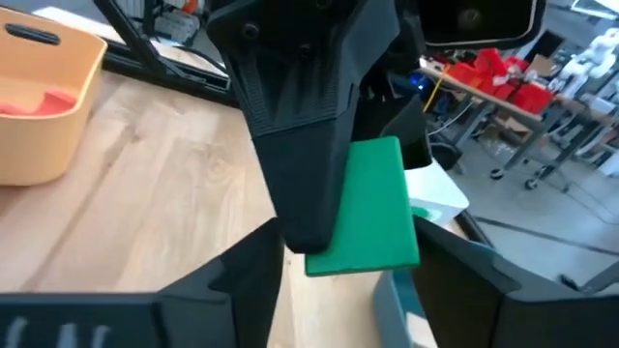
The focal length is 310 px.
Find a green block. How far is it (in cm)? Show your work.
Position in the image: (372, 246)
Edge pixels: (349, 149), (363, 271)
Apparent size = √((363 - 349)² + (271 - 149)²) = 123 px
True size ≈ 3.5 cm
Depth = focal length · true size / apparent size = 310 · 3.5 / 123 = 8.8 cm
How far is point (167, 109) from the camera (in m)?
0.428
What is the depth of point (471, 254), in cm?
7.4
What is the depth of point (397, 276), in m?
0.322
